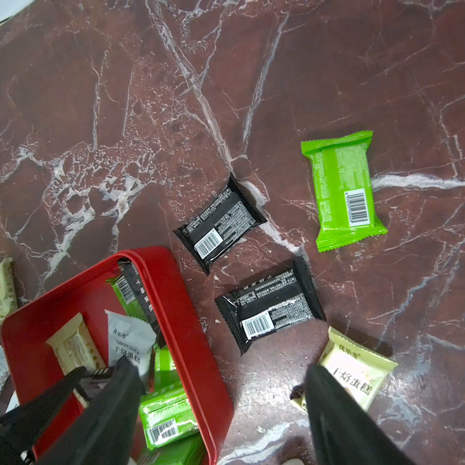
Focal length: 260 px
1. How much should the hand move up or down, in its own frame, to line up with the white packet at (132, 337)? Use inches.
4.3 inches down.
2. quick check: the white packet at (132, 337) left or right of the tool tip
Left.
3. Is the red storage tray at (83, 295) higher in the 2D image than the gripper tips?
Yes.
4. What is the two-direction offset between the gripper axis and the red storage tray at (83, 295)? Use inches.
6.4 inches left, 4.5 inches down.
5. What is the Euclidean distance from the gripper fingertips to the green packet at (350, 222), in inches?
6.5 inches.
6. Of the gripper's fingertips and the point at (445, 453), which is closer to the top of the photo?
The gripper's fingertips.
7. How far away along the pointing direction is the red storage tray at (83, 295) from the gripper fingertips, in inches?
7.0 inches.
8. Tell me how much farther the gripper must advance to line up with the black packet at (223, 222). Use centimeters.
15.9 centimeters.
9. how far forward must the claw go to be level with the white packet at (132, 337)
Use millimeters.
117 millimeters.
